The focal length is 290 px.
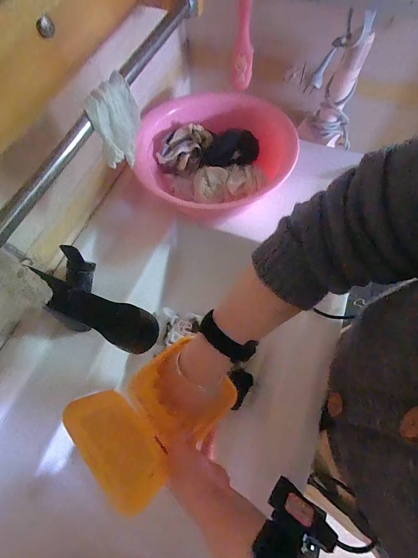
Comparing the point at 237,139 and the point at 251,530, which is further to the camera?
the point at 237,139

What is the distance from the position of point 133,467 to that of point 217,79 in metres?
0.764

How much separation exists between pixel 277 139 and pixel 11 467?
0.695m

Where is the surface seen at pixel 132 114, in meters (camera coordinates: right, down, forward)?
(-0.092, -0.198, 0.347)

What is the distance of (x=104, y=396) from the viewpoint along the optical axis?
1.060ft

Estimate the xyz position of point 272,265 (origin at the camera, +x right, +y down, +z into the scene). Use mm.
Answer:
(61, -13, 276)

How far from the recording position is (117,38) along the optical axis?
1.368 feet

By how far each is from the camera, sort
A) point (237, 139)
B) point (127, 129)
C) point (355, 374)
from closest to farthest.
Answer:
1. point (355, 374)
2. point (127, 129)
3. point (237, 139)

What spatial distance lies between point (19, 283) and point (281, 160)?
0.491 meters

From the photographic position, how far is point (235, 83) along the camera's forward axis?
60.5 centimetres

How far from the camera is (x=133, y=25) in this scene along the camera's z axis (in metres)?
0.425

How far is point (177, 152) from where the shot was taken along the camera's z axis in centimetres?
55.3

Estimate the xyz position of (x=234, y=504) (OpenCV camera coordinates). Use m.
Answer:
(0.026, 0.233, 0.297)

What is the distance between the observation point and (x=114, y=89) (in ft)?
1.029

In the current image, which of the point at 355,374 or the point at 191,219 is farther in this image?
the point at 191,219

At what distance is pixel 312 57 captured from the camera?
59.2 centimetres

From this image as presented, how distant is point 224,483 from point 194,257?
1.236 feet

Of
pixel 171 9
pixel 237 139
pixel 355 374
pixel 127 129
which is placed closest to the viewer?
pixel 355 374

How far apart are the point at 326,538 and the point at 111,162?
468 millimetres

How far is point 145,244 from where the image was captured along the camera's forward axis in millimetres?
556

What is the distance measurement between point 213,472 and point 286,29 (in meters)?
0.697

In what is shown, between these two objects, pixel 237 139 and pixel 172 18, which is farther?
pixel 237 139

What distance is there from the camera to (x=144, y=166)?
1.666 ft
